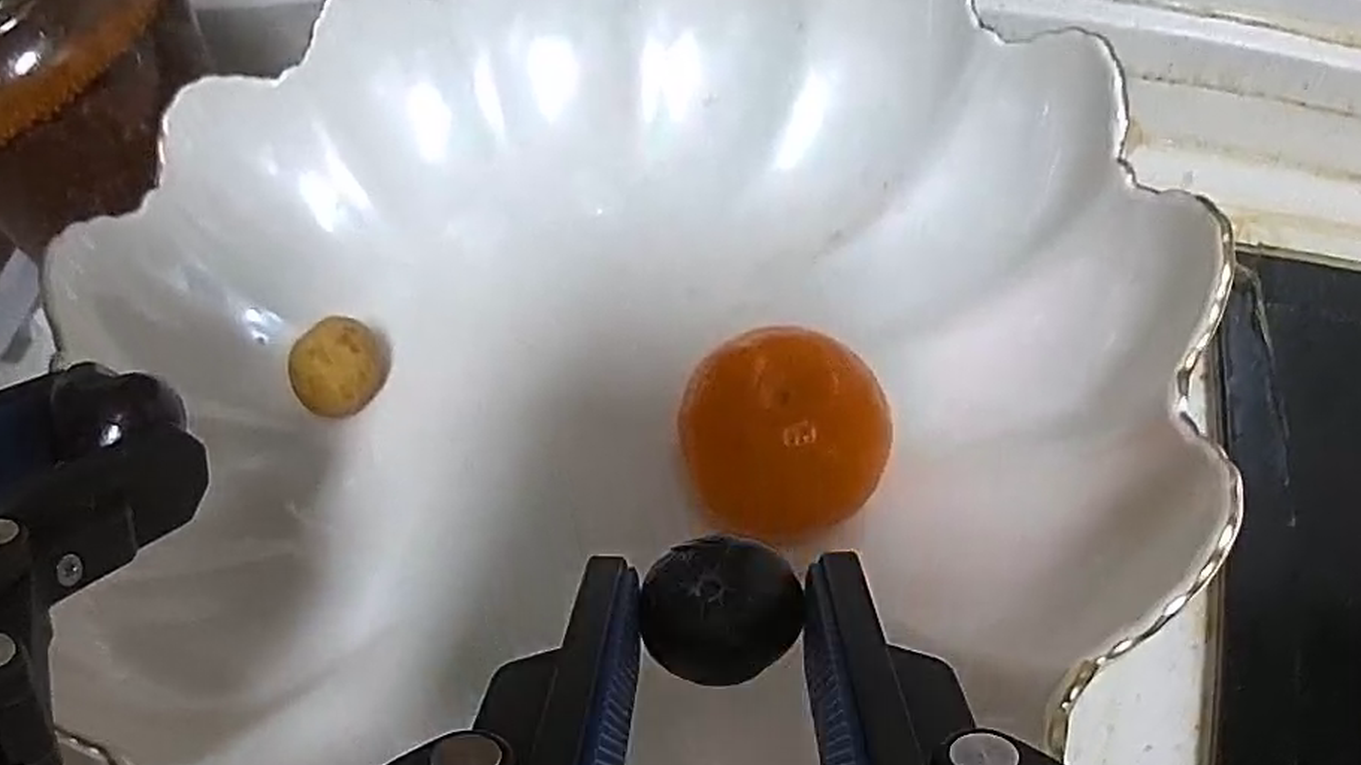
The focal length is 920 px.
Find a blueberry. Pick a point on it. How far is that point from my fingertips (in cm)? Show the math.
Where the fingertips would meet: at (726, 586), depth: about 12.9 cm
Blueberry: at (719, 602), depth: about 11.6 cm
Ahead = object depth - fingertip depth = 11.6 - 12.9 = -1.3 cm
Right of the fingertips: about -0.1 cm
Down from the fingertips: about -0.2 cm
Total distance = sqrt(ahead^2 + right^2 + down^2) = sqrt((-1.3)^2 + (-0.1)^2 + (-0.2)^2) = 1.3 cm
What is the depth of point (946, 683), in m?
0.092
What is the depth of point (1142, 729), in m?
0.169
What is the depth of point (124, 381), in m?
0.142
